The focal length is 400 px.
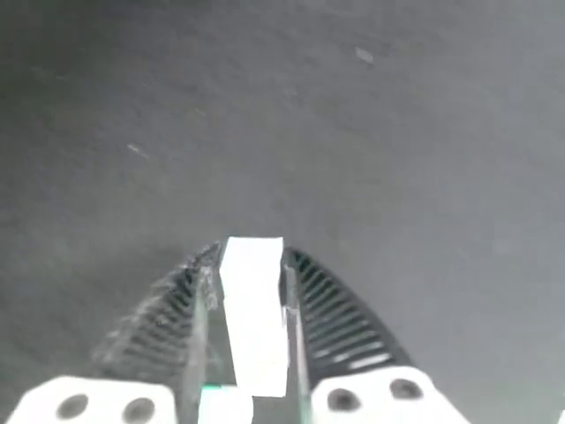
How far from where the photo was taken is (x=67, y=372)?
0.581ft

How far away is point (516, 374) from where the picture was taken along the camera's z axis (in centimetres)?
26.1

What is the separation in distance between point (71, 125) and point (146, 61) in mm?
36

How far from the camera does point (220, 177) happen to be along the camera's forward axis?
0.168 metres

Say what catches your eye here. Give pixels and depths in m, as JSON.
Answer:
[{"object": "white block", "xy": [254, 328], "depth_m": 0.129}]

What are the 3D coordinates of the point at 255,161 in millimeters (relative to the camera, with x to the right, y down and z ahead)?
(-9, -20, 169)

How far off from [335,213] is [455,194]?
66 millimetres

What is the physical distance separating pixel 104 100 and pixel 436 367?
22.7 centimetres

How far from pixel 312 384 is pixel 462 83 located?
15.9 centimetres

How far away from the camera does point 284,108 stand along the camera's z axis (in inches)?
6.49

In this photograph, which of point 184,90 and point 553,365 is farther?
point 553,365

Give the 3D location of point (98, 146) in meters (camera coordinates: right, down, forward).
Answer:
(-0.068, -0.023, 0.151)

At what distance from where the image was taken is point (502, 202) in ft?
0.701

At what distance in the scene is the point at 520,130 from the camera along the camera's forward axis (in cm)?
20.2

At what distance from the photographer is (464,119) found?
19.2 cm

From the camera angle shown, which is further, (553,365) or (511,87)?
(553,365)

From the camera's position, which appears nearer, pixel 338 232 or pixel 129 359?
pixel 129 359

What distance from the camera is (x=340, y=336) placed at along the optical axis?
0.313 ft
